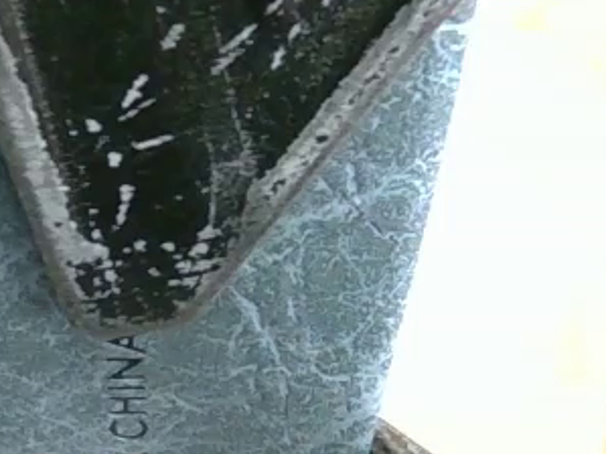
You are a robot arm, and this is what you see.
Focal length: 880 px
How far is the surface at 21,256 from where the picture was taken? Answer in a sentence. In this image, the depth of the surface at 21,256 is roughly 8.7 centimetres.
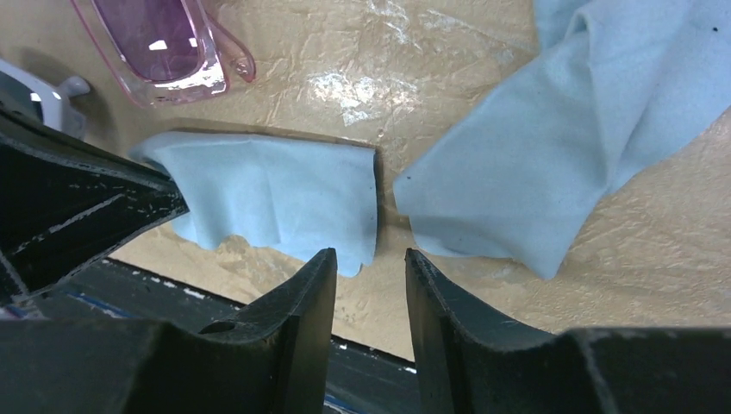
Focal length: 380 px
How far is the surface at 46,97 from where the picture was taken? Answer in a sentence. In this image, the depth of the surface at 46,97 is roughly 18.1 centimetres.
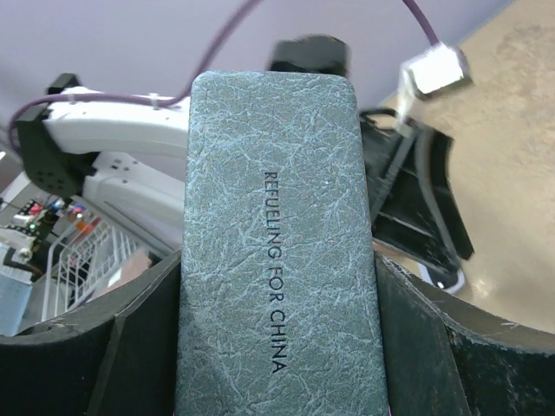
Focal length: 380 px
How far is the surface at 489,317 from where the picture was taken? Answer in a sentence. In this image, the depth of the surface at 489,317 is roughly 8.3 centimetres.
